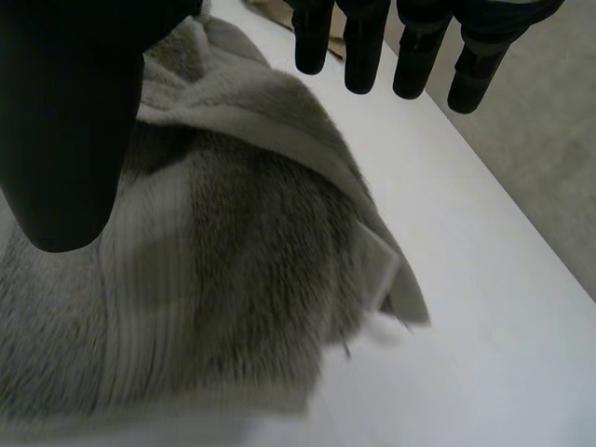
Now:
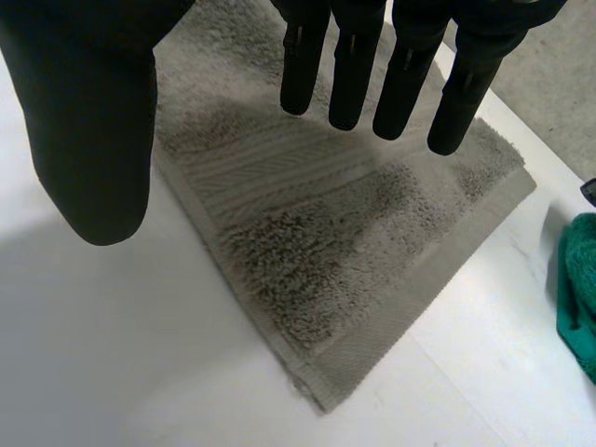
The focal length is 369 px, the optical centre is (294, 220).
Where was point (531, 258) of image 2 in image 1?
out of view
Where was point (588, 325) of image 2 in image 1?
out of view
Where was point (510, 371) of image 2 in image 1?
out of view
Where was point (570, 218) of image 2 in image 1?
out of view
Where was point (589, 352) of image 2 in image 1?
out of view
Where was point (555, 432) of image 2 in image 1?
out of view
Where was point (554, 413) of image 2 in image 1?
out of view
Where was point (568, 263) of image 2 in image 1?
out of view
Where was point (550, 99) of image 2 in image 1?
out of view
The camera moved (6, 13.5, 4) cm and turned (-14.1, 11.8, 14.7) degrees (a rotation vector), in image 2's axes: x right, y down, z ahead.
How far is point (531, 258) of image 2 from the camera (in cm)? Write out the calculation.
In image 1: out of view, so can't triangulate
Depth by eye ≈ 27.1 cm
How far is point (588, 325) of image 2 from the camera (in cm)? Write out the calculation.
In image 1: out of view, so can't triangulate
Depth by eye ≈ 22.3 cm
